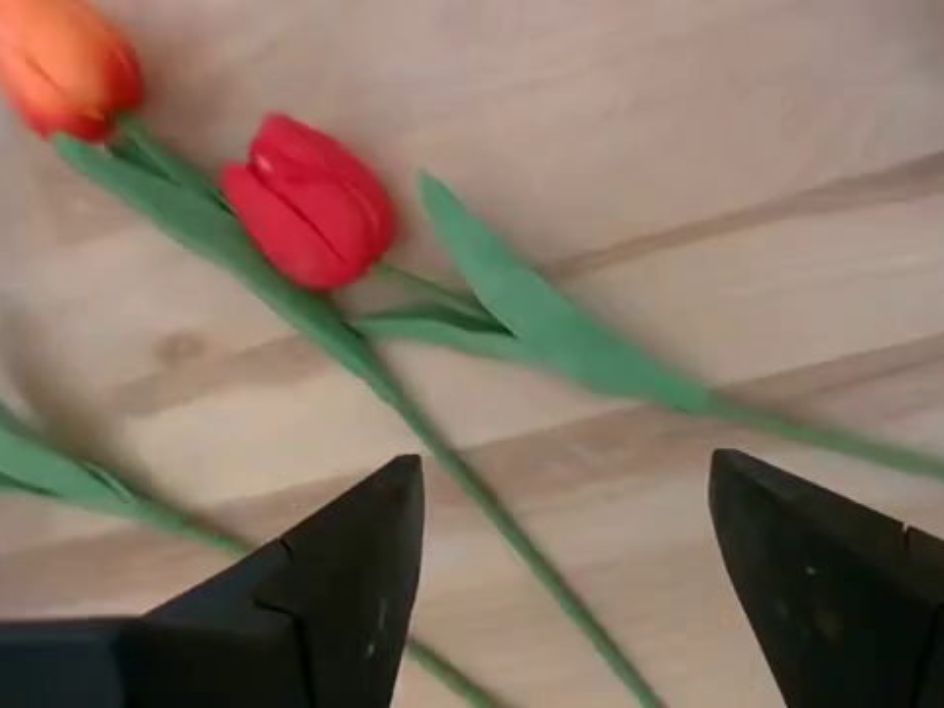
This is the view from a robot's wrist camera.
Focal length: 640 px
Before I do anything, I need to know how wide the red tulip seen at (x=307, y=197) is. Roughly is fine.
~2 in
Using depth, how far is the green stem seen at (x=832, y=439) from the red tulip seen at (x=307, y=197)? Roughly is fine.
~7 in
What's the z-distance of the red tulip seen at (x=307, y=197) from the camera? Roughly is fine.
~7 in
